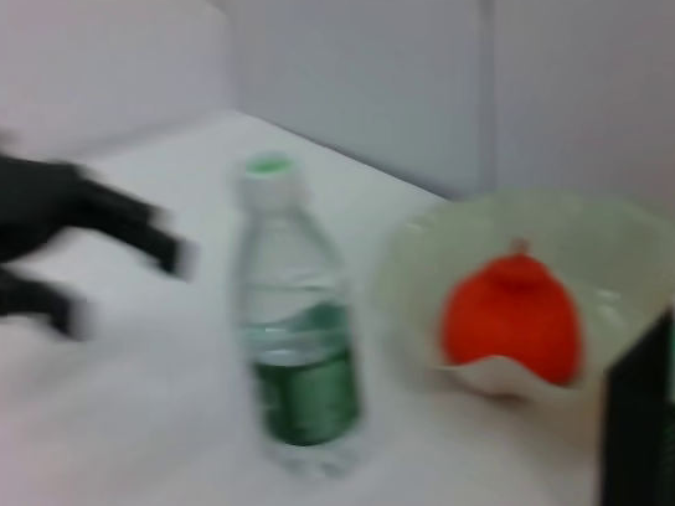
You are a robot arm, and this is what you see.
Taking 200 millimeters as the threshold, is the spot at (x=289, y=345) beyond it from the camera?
Yes.

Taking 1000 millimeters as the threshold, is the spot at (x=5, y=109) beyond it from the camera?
No.

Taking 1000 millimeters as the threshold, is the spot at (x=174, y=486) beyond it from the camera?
No.

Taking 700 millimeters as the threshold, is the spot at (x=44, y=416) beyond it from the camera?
No.

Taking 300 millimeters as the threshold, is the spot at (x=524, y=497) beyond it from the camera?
Yes.

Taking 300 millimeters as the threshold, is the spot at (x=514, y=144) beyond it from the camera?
Yes.

